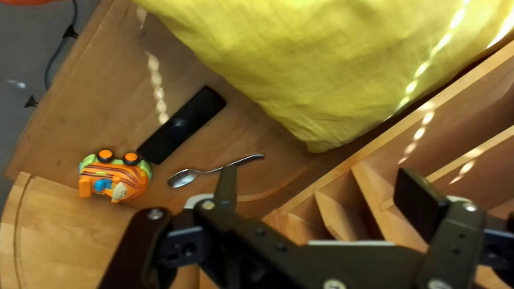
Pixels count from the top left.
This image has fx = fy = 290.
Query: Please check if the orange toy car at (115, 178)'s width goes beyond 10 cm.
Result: No
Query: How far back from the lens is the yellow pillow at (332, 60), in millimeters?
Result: Roughly 363 mm
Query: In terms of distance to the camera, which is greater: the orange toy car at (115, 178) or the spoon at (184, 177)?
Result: The spoon
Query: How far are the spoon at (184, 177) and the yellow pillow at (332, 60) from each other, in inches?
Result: Roughly 15.4 in
